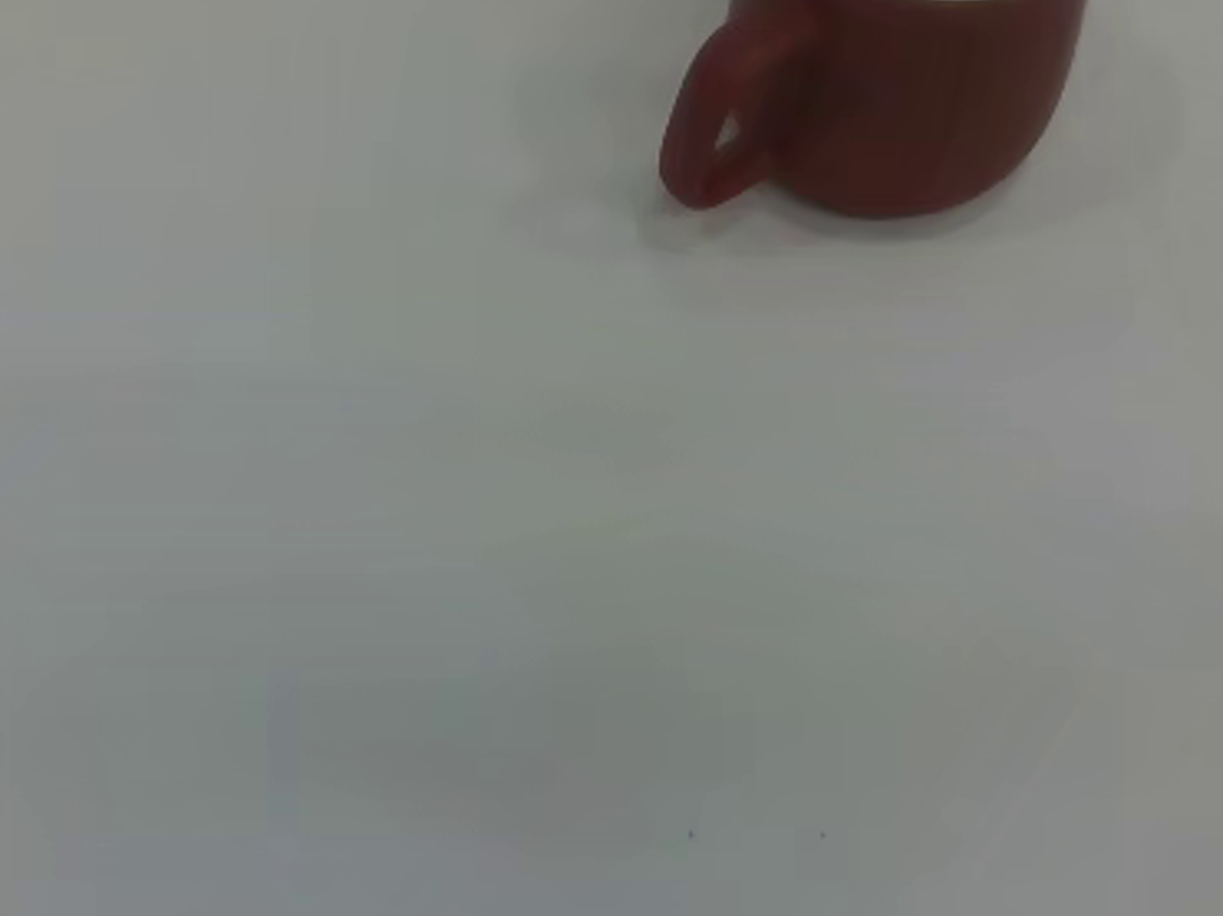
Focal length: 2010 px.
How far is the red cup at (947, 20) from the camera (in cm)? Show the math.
Physical size ~ 8.8 cm
Edge pixels: (729, 8), (1077, 28)
Apparent size = sqrt((1077 - 729)**2 + (28 - 8)**2) = 349 px
Depth = focal length * physical size / apparent size = 2010 * 8.8 / 349 = 50.7 cm
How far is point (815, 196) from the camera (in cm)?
56.1
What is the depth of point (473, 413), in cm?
53.6
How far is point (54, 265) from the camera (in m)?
0.554
